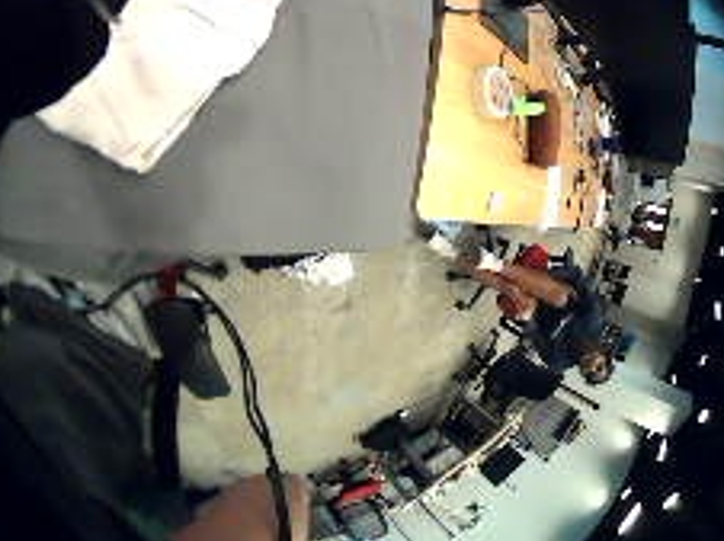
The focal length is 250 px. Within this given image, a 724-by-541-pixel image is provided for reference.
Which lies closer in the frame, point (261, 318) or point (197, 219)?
point (197, 219)

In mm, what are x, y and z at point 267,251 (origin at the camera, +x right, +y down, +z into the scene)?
(-110, -19, 277)

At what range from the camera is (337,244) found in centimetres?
31.8

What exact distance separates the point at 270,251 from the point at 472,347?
282.2cm

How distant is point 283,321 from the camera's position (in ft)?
4.79

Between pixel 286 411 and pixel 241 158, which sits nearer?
pixel 241 158

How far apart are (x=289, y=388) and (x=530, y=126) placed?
1947 mm

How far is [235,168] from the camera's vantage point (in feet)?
0.72

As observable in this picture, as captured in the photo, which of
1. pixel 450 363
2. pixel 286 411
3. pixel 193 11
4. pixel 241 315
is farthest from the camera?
pixel 450 363

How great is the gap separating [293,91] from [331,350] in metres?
1.69

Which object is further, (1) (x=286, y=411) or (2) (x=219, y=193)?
(1) (x=286, y=411)

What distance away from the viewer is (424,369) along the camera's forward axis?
2367 millimetres

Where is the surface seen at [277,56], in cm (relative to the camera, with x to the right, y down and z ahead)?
(-8.9, -22.0, 18.5)

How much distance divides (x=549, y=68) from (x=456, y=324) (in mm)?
2194

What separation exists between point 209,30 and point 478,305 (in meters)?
2.74

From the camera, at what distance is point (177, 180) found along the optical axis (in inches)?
7.78

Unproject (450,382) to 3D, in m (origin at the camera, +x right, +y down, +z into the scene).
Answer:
(1.004, 1.329, 2.757)

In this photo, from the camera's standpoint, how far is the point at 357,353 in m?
1.84

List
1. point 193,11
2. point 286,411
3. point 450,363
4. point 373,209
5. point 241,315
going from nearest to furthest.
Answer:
point 193,11
point 373,209
point 241,315
point 286,411
point 450,363

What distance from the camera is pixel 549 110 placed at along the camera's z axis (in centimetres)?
45.7

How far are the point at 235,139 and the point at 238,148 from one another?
0.01m

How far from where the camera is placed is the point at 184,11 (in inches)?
3.57

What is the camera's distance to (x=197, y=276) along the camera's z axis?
112.8cm
